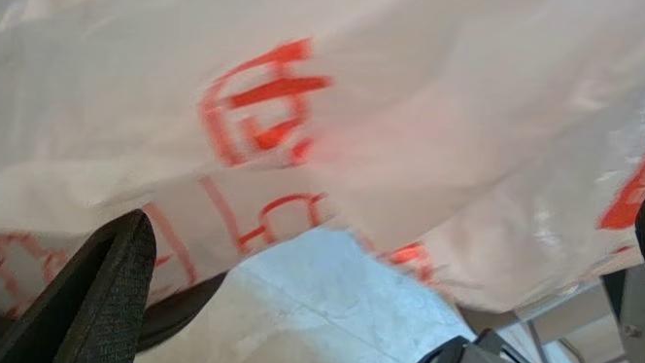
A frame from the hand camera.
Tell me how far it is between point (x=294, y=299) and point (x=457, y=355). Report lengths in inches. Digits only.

13.6

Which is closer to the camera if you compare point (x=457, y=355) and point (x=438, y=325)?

point (x=457, y=355)

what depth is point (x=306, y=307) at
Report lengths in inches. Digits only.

34.8

